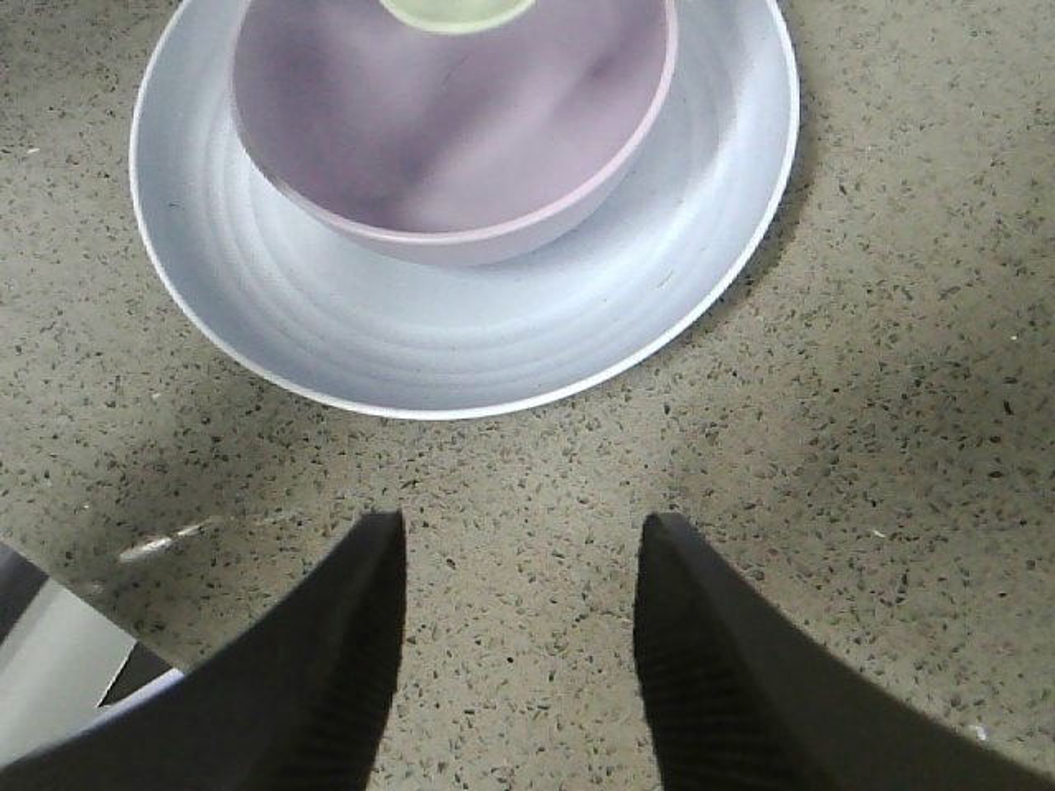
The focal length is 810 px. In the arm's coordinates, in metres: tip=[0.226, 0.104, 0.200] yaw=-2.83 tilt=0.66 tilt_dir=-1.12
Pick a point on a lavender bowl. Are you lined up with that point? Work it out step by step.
Lavender bowl: pixel (445, 149)
Spot straight below the gripper: (565, 589)
Gap right in the picture ≈ -0.042 m
Gap up in the picture ≈ 0.150 m
Picture right, in the arm's axes = (cos(yaw), sin(yaw)) = (cos(-2.83), sin(-2.83)) = (-0.952, -0.307)
Picture up, in the arm's axes = (-sin(yaw), cos(yaw)) = (0.307, -0.952)
Move = gap right × picture right + gap up × picture up = -0.042 × (-0.952, -0.307) + 0.150 × (0.307, -0.952) = (0.086, -0.130) m
Goal = tip + move = (0.226, 0.104) + (0.086, -0.130) = (0.312, -0.026) m
Length of the move = √(0.086² + (-0.130)²) = 0.156 m
Lined up (within 0.02 m)? 0.156 ≥ 0.02, so no
